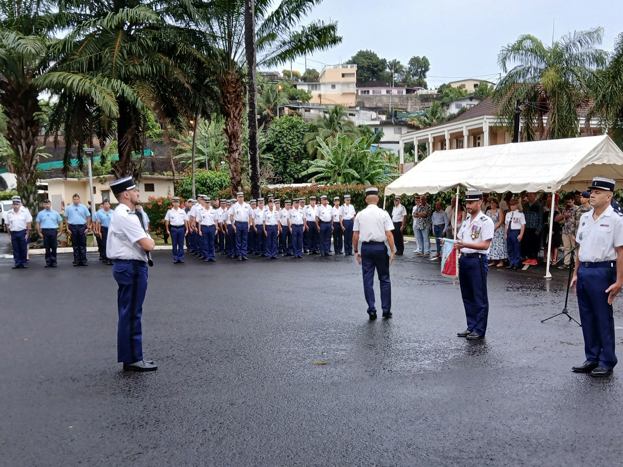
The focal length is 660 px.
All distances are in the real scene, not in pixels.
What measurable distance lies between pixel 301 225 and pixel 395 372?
46.4 ft

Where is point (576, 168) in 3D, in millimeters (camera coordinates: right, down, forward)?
(6007, -1471, 14869)

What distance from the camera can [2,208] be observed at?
37020 millimetres

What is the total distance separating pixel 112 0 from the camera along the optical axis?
23141 millimetres

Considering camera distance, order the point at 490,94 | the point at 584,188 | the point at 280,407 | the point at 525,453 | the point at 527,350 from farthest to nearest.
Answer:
1. the point at 490,94
2. the point at 584,188
3. the point at 527,350
4. the point at 280,407
5. the point at 525,453

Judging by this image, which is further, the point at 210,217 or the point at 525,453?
the point at 210,217

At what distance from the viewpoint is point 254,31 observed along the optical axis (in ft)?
73.4

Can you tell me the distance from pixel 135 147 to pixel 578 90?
17.9m

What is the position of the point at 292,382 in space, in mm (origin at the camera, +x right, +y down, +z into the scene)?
(-185, 1487, 6583)

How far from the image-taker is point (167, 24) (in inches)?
904

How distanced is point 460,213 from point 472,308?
41.8 feet

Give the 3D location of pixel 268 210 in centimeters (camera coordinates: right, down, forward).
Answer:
(-134, -70, 2076)

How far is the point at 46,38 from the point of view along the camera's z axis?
2239cm

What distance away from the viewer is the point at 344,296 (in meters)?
12.2

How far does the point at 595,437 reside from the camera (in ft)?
16.2

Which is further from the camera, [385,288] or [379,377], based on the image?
[385,288]

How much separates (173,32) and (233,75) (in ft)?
8.20

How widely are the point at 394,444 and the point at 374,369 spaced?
2.15 meters

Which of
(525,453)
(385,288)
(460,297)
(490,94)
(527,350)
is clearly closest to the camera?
(525,453)

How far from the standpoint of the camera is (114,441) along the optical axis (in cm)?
510

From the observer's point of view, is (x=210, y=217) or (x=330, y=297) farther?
(x=210, y=217)

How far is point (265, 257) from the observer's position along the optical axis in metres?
21.1

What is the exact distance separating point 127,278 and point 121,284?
110 millimetres
